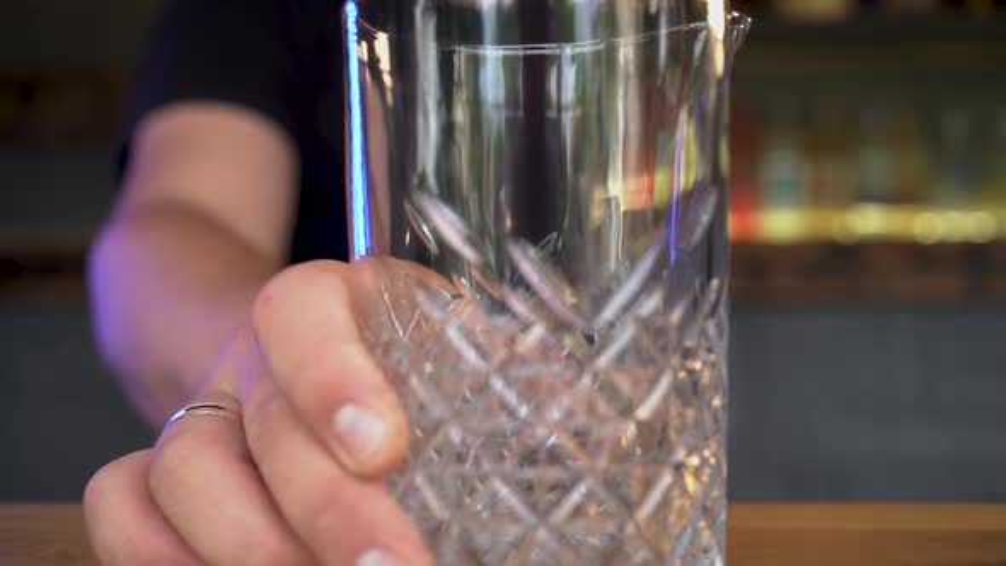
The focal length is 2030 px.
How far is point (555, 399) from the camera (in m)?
0.471
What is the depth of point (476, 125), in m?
0.463
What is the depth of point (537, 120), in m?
0.460
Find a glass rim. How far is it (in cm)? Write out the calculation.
Position in the image: (555, 46)
Opposite edges: (346, 23), (749, 26)
Size in pixels = sqrt((749 - 346)**2 + (26 - 23)**2) = 403 px
Physical size ~ 9.9 cm
Distance = focal length * physical size / size in pixels = 2030 * 9.9 / 403 = 49.9 cm
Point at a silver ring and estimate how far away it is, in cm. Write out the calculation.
Position in the image: (202, 411)
Opposite edges: (167, 420), (236, 411)
Size in pixels = sqrt((236 - 167)**2 + (420 - 411)**2) = 70 px
Physical size ~ 1.9 cm
Distance = focal length * physical size / size in pixels = 2030 * 1.9 / 70 = 55.1 cm
